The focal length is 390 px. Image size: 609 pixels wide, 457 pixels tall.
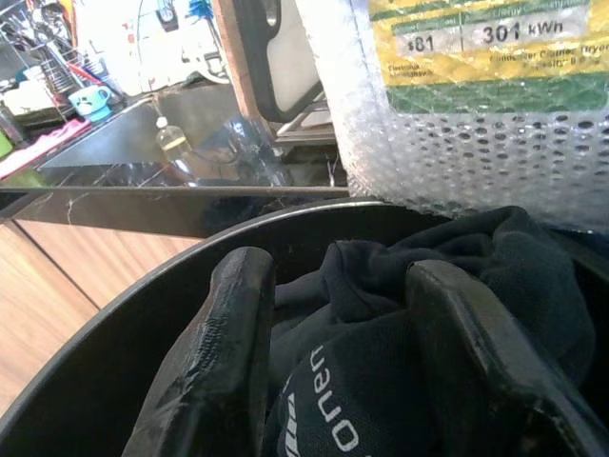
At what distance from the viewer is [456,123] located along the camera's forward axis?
17.5 cm

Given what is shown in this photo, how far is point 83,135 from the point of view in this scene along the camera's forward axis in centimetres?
88.0

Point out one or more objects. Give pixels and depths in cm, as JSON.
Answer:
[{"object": "yellow-and-green energy label", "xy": [486, 47], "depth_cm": 14.4}]

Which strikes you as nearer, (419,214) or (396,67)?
(396,67)

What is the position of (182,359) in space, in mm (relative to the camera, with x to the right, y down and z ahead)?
(-20, 21, 62)

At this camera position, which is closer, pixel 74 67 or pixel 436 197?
pixel 436 197

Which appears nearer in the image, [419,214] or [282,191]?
[419,214]

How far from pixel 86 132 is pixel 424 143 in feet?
3.001

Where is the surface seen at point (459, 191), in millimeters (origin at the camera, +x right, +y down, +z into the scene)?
(79, -19, 204)

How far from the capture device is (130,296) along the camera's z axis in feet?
0.752

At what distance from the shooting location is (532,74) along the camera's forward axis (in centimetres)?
14.3

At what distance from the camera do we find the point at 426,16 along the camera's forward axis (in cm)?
14.7

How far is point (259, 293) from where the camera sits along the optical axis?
0.254 feet

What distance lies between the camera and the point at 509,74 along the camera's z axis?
0.482ft

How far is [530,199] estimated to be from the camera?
185mm

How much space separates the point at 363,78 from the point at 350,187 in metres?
0.105

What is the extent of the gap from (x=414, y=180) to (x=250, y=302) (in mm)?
162

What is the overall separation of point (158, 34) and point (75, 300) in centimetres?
69.1
